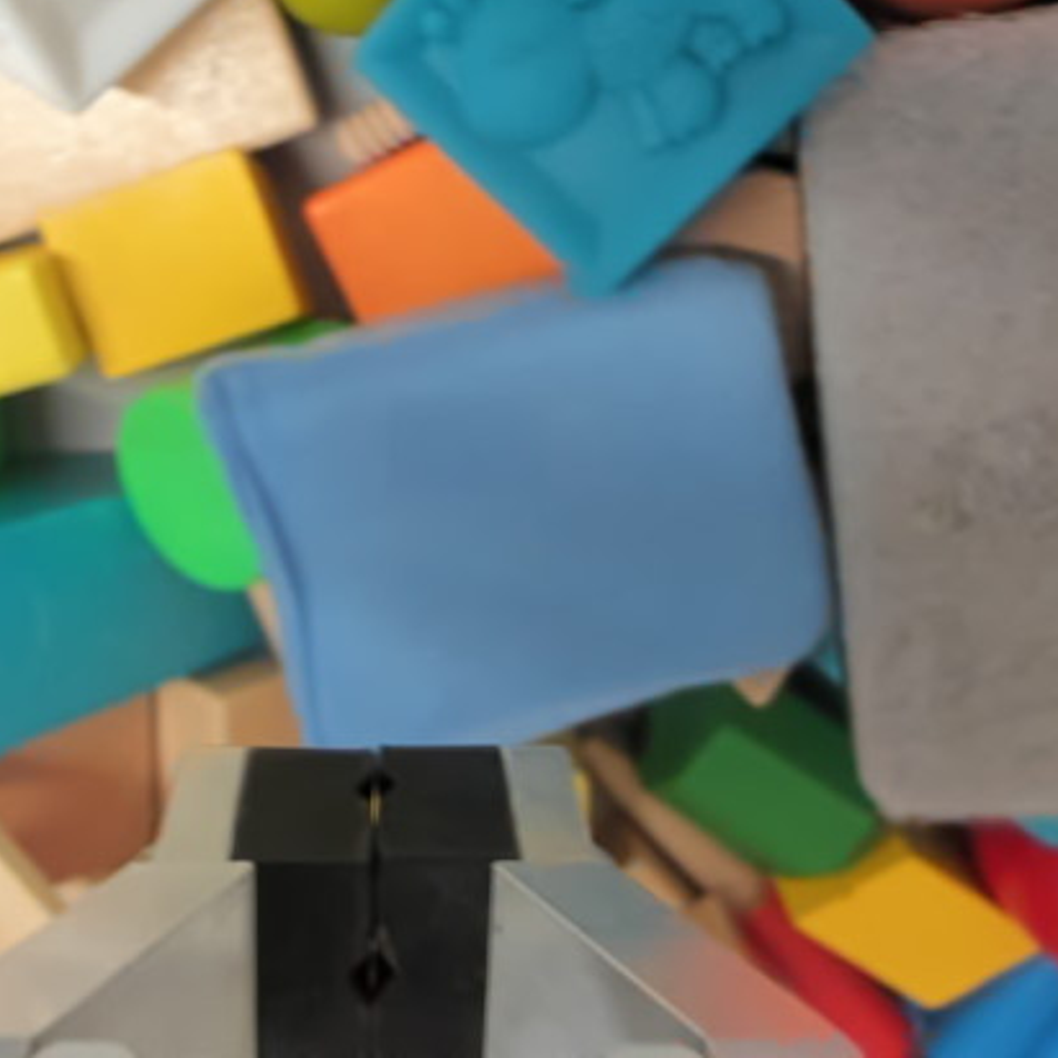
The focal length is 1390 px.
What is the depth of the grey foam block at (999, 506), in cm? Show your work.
Physical size ≈ 12.1 cm
Edges: (979, 18), (1013, 816)
Size in the image = √((1013 − 979)² + (816 − 18)²) = 799 px
Depth = focal length × physical size ÷ size in the image = 1390 × 12.1 ÷ 799 = 21.1 cm
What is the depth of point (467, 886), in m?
0.10
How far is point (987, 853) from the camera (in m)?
0.27
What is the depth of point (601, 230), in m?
0.21
